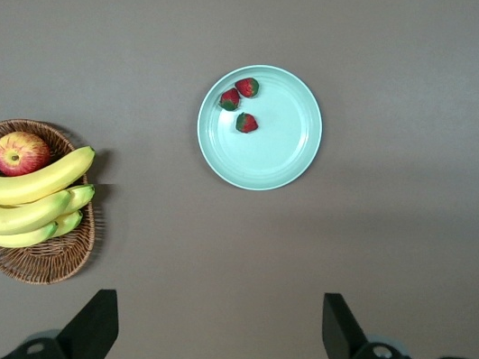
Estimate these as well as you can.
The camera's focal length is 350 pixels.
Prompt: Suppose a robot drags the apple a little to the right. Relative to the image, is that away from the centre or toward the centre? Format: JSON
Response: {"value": "toward the centre"}

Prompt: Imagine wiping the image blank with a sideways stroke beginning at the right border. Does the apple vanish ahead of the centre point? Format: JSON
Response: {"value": "no"}

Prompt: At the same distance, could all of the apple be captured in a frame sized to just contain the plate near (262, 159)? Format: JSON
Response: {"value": "yes"}

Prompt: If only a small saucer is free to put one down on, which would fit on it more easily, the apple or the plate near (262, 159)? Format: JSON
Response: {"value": "the apple"}

